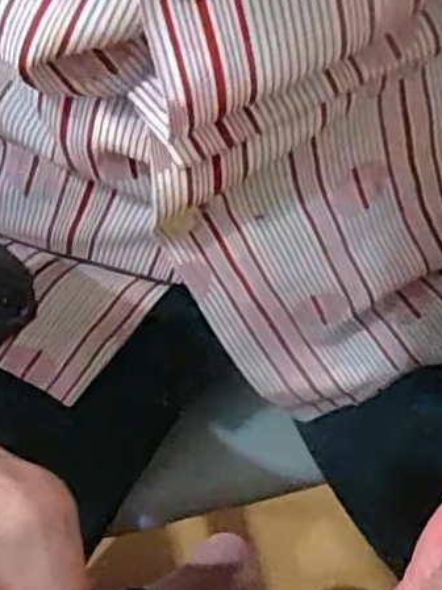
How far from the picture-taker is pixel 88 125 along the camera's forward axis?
0.256 meters

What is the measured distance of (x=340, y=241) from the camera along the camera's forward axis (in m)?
0.297

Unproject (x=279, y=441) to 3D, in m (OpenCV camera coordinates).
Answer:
(0.032, 0.079, 0.407)

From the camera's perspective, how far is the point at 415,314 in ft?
1.087

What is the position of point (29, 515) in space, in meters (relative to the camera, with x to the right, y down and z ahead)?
(-0.040, 0.046, 0.155)

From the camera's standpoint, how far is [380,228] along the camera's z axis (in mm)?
300

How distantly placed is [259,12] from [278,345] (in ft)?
0.489

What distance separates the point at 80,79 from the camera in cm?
24.0

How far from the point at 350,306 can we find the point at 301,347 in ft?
0.106

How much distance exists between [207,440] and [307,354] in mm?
101

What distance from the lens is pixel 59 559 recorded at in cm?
15.7

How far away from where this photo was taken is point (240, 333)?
1.062 feet

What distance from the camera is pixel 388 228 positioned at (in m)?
0.301

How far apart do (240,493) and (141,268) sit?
0.162m

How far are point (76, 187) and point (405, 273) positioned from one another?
130 mm

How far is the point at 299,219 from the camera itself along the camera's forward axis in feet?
0.948

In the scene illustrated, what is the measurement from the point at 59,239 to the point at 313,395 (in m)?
0.128

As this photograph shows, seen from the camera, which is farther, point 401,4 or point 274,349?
point 274,349

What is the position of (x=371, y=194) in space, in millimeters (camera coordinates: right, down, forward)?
(55, -35, 292)
